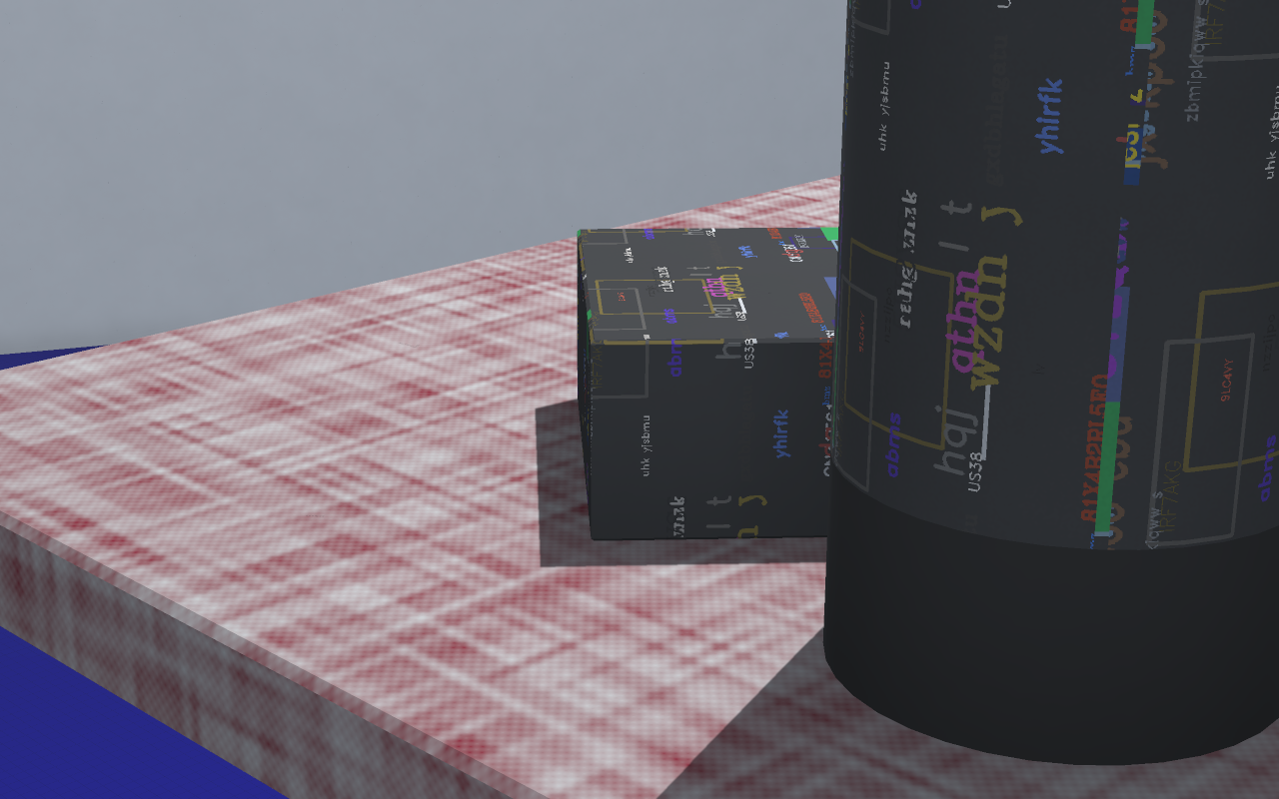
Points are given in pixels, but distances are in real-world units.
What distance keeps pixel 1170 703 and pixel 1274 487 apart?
0.041 metres

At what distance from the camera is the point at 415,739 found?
1.207 ft

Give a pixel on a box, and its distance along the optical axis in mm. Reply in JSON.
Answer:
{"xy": [706, 381], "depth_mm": 441}

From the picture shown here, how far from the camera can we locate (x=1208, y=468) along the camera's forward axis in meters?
0.343

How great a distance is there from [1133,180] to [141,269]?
249.7 cm

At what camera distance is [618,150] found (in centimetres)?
288.6

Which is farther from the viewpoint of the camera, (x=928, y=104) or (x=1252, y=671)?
(x=1252, y=671)

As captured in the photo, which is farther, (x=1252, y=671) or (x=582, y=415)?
(x=582, y=415)

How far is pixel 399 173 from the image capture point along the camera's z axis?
2790mm

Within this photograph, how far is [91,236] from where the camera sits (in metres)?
2.676

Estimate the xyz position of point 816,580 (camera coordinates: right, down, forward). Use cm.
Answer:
(3.7, 3.8, 43.2)

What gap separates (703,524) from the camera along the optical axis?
0.451 m

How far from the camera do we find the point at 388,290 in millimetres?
641

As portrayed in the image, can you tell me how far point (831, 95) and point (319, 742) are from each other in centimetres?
265.1

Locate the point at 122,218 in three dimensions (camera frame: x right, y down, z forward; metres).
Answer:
(-0.664, -0.233, 2.683)

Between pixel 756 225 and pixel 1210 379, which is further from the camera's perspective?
pixel 756 225

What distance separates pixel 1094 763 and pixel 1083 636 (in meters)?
0.024

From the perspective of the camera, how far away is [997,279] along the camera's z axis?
1.105ft
